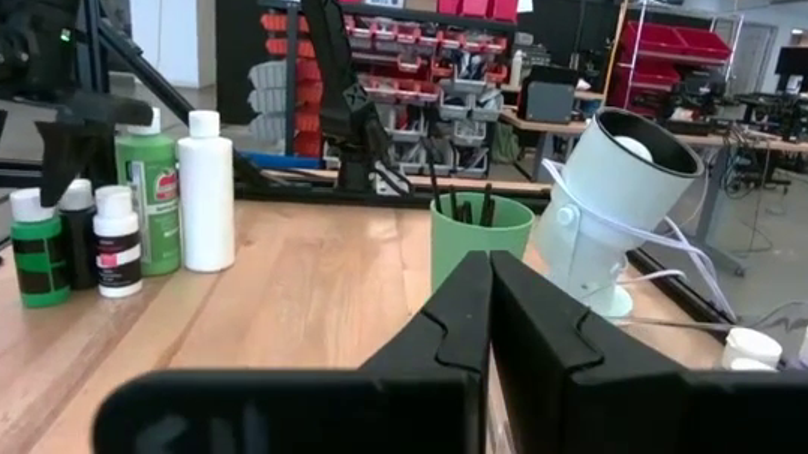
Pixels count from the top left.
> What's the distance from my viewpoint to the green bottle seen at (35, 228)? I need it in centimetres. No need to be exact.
40 cm.
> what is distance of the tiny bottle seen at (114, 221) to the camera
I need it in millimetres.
423 mm.
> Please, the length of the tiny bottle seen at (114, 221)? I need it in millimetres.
102 mm.
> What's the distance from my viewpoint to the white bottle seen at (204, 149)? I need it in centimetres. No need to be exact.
47 cm.
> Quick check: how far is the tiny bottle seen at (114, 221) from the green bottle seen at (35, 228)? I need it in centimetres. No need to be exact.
6 cm.
